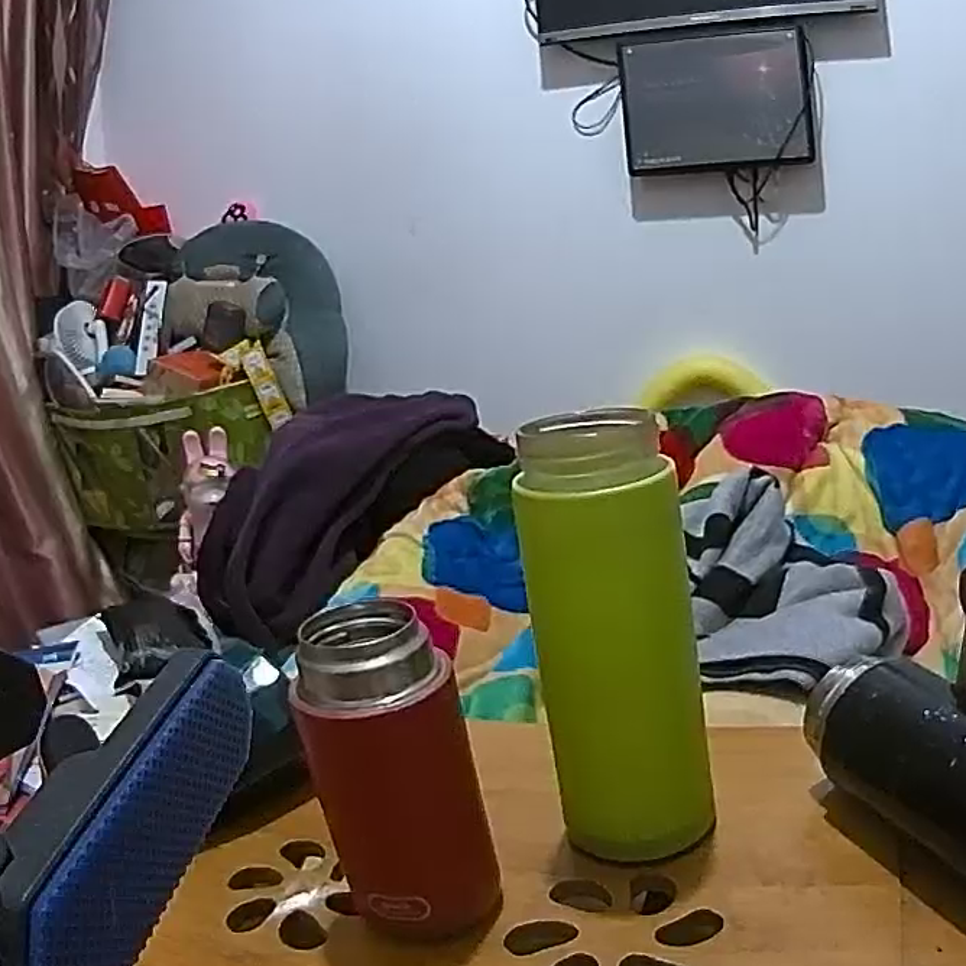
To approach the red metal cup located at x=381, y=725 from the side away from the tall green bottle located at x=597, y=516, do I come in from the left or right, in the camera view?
left

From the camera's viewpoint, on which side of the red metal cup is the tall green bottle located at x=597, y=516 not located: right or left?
left

